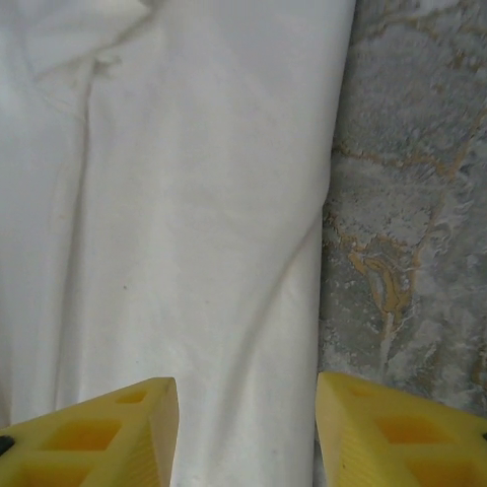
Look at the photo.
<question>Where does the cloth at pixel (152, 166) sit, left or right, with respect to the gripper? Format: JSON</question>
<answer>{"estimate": "left"}</answer>
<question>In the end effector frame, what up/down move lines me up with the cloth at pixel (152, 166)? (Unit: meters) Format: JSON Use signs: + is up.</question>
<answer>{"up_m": 0.018}</answer>
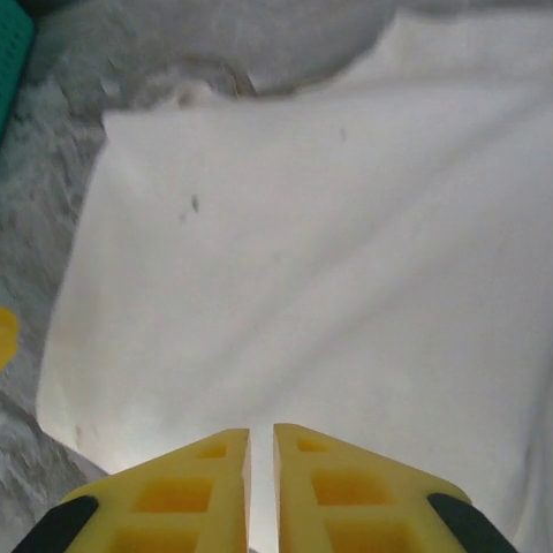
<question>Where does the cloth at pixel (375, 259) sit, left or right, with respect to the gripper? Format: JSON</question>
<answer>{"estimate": "right"}</answer>
